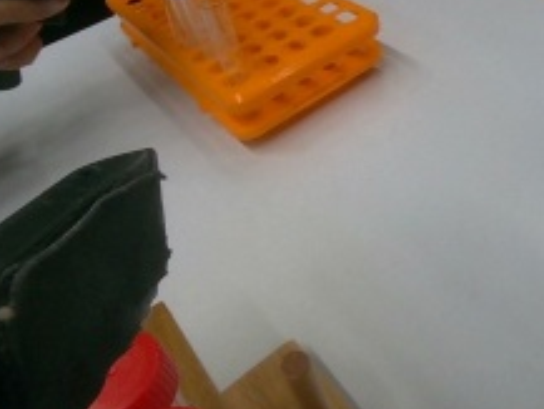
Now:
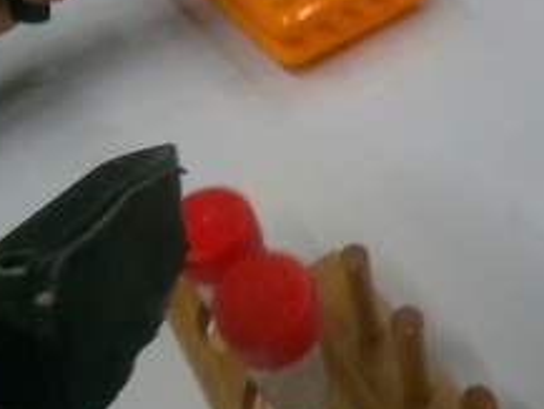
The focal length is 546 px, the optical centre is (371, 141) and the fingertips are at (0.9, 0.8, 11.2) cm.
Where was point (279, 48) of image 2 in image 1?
[235, 124]
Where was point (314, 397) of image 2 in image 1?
out of view
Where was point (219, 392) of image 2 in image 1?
out of view
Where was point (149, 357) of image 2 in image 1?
out of view
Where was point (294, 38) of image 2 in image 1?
[250, 113]
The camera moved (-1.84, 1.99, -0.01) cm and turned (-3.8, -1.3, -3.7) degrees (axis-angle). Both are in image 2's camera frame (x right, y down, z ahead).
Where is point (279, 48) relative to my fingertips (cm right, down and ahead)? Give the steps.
Match in image 1: (235, 124)
Lens distortion: small
Corrected for the turn = (235, 124) rotated by (3.8, 1.3, 3.7) degrees = (250, 79)
Shift in y = 79 − 48 = 31 px
Pixels from centre = 79 − 141 = -62 px
Depth = (focal length × move down − pixels from centre × move ahead) ÷ shift = (546 × 1.99 − (-62) × (-0.01)) ÷ 31 = (1086.54 − 0.62) ÷ 31 = 1085.92 ÷ 31 = 35.0 cm
Right of the camera = (x − centre x) × depth ÷ focal length = (279 − 371) × 35.0 ÷ 546 = -5.9 cm
Down from the camera = (y − centre y) × depth ÷ focal length = (48 − 141) × 35.0 ÷ 546 = -6.0 cm
From the fingertips = (right, down, depth) − fingertips = (-5.9, -6.0, 35.0) − (0.9, 0.8, 11.2) = (-6.8, -6.8, 23.8) cm
Between the fingers? no
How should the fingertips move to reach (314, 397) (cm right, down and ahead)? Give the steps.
Match in image 1: out of view, so can't triangulate
Depth by eye ≈ 12.5 cm
Right of the camera = (x − centre x) × depth ÷ focal length = (314 − 371) × 12.5 ÷ 546 = -1.3 cm
Down from the camera = (y − centre y) × depth ÷ focal length = (397 − 141) × 12.5 ÷ 546 = 5.9 cm
From the fingertips = (right, down, depth) − fingertips = (-1.3, 5.9, 12.5) − (0.9, 0.8, 11.2) = (-2.2, 5.1, 1.3) cm
Between the fingers? no
